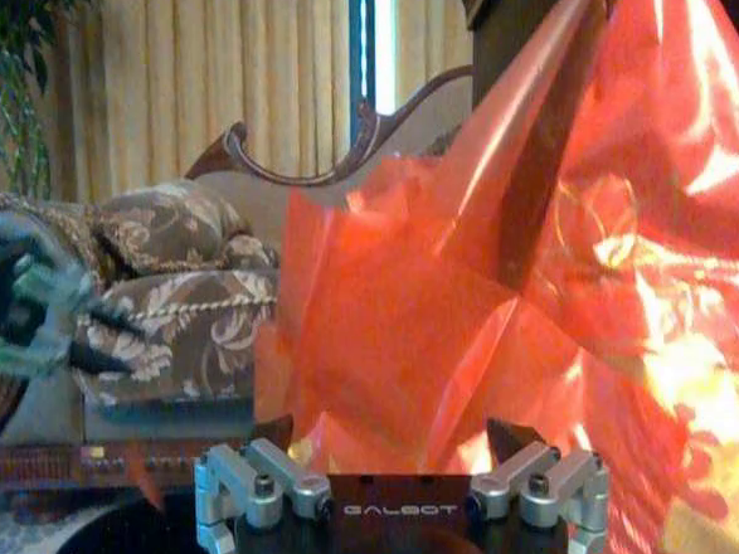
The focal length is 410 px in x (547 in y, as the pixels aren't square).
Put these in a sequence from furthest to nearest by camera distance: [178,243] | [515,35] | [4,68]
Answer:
[4,68] > [178,243] > [515,35]

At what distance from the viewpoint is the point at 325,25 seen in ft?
7.740

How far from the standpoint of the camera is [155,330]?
0.907 m

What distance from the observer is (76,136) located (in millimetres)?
2331

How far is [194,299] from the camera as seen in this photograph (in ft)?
3.067

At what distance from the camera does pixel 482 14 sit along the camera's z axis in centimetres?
58.8

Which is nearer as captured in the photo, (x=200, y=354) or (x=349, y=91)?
(x=200, y=354)

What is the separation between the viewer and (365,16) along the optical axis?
2.440 m

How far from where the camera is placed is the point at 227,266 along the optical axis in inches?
52.79

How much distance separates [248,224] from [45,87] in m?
1.510

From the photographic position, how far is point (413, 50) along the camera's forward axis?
7.957 ft

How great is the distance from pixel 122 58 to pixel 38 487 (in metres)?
1.960

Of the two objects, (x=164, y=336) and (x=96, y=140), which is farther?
(x=96, y=140)

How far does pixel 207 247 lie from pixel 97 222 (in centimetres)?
26.5

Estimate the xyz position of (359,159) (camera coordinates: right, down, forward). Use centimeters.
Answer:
(-4.6, -40.7, 191.0)

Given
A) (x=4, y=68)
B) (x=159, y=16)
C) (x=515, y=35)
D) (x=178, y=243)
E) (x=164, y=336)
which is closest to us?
(x=515, y=35)

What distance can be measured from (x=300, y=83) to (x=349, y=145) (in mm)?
386

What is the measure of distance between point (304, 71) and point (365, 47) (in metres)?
0.388

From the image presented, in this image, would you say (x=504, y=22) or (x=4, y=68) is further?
(x=4, y=68)

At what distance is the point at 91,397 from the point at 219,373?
298mm

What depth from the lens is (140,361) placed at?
898 mm

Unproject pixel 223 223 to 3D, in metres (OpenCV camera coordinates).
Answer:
(-0.536, -0.146, 1.501)

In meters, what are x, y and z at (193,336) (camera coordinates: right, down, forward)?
(-0.397, 0.101, 0.915)
